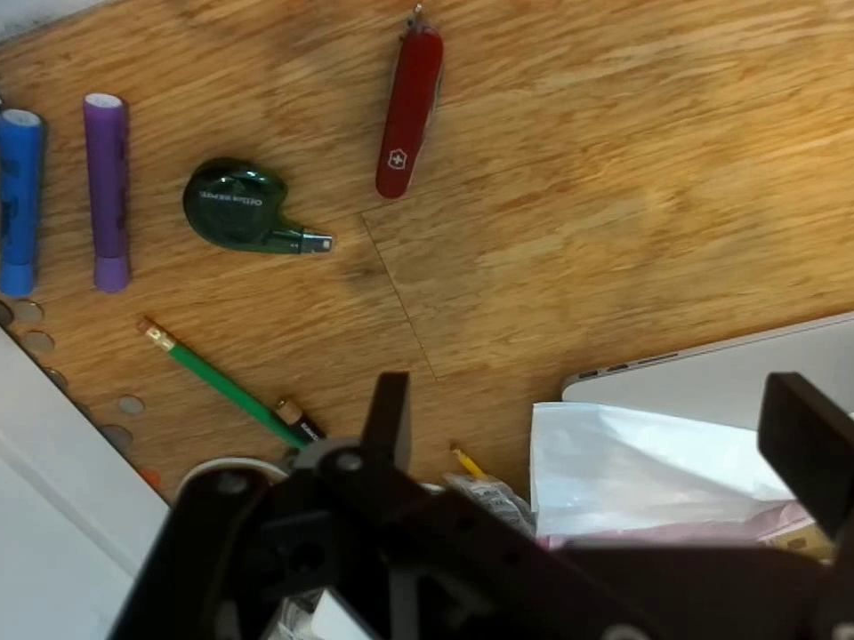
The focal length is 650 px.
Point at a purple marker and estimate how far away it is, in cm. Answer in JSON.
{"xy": [107, 191], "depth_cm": 35.7}
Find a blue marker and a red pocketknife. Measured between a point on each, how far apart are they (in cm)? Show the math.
Blue marker: at (20, 201), depth ≈ 35.8 cm
Red pocketknife: at (408, 115), depth ≈ 32.0 cm
Difference across the image ≈ 21.9 cm
Depth difference = 35.8 - 32.0 = 3.8 cm
Total distance = sqrt(difference across the image^2 + depth difference^2) = sqrt(21.9^2 + 3.8^2) = 22.2 cm
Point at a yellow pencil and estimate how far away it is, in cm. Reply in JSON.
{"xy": [468, 463], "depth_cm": 49.5}
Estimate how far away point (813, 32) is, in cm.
31.5
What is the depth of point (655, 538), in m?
0.466
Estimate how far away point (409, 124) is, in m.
0.324
